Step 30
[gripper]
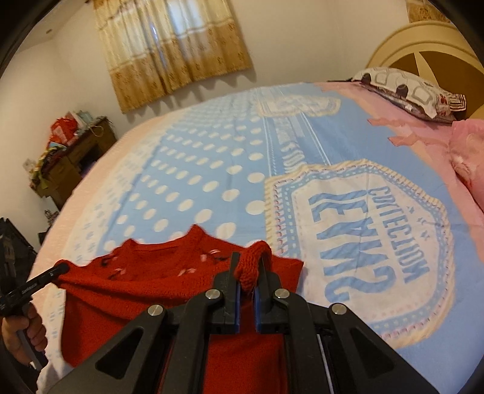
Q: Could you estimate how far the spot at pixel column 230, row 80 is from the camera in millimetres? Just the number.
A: 1537
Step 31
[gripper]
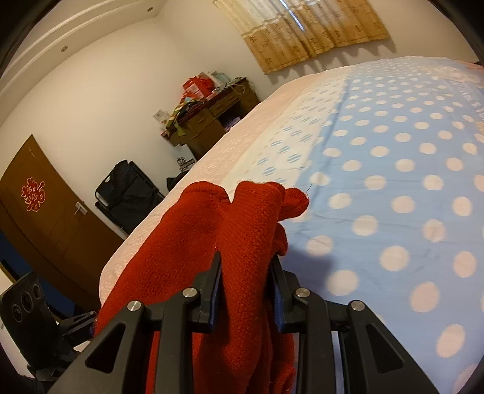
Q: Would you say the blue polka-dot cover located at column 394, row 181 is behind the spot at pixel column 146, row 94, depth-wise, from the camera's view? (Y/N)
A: N
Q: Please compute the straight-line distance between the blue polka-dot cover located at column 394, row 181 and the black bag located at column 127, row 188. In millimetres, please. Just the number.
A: 1956
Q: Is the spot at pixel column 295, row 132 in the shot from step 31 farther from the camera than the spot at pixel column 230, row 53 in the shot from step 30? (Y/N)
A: N
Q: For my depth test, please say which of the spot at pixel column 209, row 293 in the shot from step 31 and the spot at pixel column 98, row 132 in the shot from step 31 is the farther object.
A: spot at pixel column 98, row 132 in the shot from step 31
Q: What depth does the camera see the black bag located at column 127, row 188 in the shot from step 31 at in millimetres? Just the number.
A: 1589
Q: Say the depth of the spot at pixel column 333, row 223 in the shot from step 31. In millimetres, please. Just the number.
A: 202
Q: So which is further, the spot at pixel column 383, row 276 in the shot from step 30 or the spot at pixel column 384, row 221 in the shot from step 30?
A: spot at pixel column 384, row 221 in the shot from step 30
